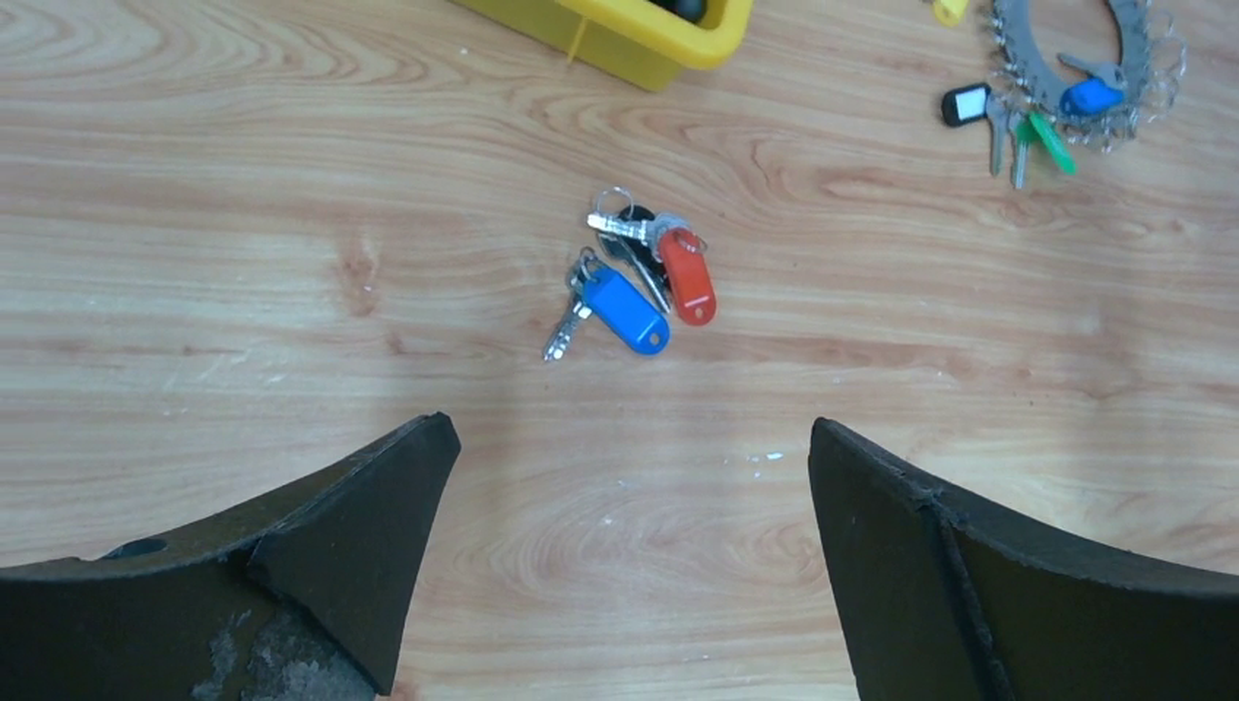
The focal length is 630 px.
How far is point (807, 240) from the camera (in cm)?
33.7
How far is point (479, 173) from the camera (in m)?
0.287
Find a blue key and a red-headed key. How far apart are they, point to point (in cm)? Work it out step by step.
Blue key: pixel (612, 298), depth ≈ 29.3 cm
Red-headed key: pixel (681, 247), depth ≈ 30.3 cm
Difference across the image ≈ 4.1 cm
Depth difference = 30.3 - 29.3 = 1.0 cm
Distance = sqrt(difference across the image^2 + depth difference^2) = sqrt(4.1^2 + 1.0^2) = 4.2 cm
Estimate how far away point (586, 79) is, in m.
0.308
